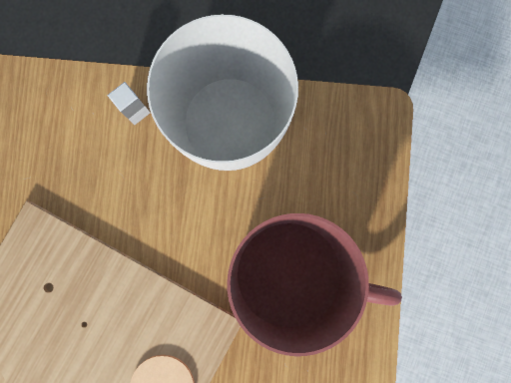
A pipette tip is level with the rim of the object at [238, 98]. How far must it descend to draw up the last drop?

About 109 mm.

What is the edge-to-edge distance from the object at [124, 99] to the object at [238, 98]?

About 20 mm.

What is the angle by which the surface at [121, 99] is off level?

About 0 deg.

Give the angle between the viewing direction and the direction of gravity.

About 5 deg.

